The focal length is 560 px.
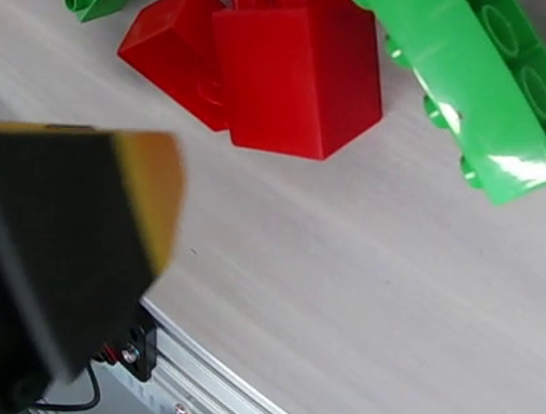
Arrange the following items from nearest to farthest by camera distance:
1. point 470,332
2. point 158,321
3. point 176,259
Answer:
point 470,332 → point 176,259 → point 158,321

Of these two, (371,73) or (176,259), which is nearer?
(371,73)

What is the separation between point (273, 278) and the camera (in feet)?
0.730

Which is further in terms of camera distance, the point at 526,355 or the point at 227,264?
the point at 227,264

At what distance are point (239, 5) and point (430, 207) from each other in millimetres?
79

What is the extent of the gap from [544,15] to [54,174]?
11.6 centimetres

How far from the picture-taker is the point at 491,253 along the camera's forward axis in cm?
15.3

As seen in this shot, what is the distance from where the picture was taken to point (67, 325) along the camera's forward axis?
0.376 feet

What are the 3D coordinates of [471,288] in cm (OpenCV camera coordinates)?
(6.1, 2.5, 16.3)

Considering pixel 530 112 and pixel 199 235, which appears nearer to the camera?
pixel 530 112

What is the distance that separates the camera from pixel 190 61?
0.156 m

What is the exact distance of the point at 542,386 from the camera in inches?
6.35

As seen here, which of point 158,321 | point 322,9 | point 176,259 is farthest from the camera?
point 158,321

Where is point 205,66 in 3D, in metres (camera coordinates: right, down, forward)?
(-0.020, -0.040, 0.157)

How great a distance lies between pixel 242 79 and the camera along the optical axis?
0.140 meters

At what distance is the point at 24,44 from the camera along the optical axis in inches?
10.89

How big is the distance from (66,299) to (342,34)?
0.293 ft

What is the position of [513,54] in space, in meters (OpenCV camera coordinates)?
(0.050, -0.032, 0.105)

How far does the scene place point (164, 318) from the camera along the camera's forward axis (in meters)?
0.302

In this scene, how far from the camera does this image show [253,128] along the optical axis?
5.74 inches

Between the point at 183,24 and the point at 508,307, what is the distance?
126 mm

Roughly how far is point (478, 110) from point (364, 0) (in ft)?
0.108

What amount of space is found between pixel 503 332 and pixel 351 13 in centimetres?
10.8
